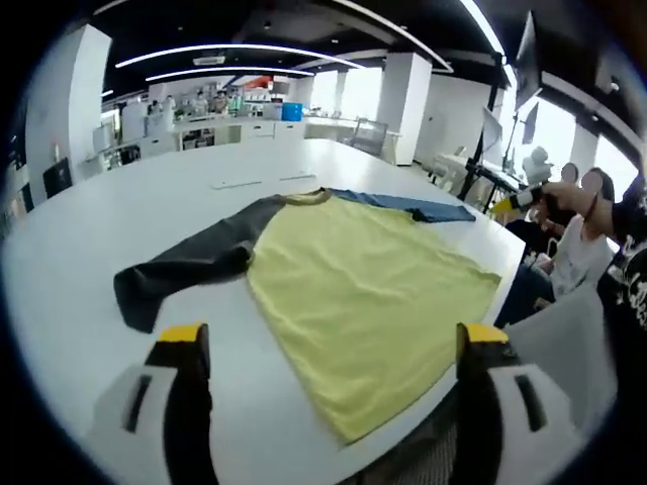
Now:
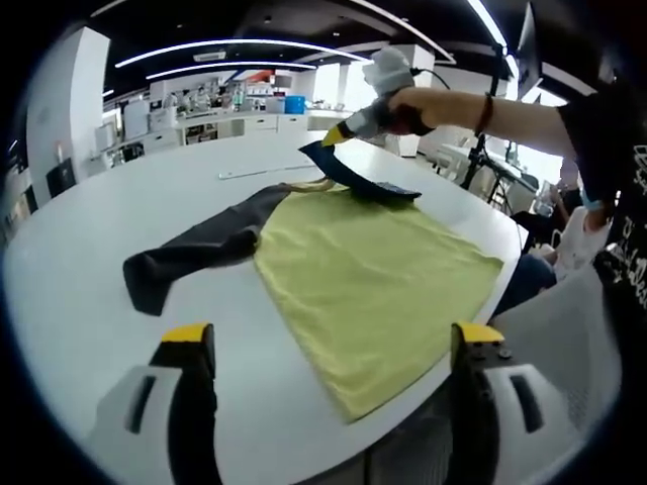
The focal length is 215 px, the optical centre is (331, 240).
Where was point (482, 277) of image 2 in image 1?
[479, 293]
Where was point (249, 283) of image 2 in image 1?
[241, 303]
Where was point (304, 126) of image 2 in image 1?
[301, 134]
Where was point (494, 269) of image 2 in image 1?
[492, 284]
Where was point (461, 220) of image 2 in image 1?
[457, 234]
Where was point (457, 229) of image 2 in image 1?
[453, 244]
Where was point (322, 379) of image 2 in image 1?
[316, 403]
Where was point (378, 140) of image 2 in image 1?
[374, 149]
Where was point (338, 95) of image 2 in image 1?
[335, 103]
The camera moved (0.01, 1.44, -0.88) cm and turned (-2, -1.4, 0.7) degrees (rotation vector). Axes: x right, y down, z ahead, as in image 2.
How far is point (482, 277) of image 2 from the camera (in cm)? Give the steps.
Match in image 1: (479, 293)
Lens distortion: too large to triangulate
Depth ≈ 29.3 cm
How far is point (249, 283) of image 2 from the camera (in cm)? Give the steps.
Match in image 1: (241, 303)
Lens distortion: too large to triangulate
Depth ≈ 24.2 cm
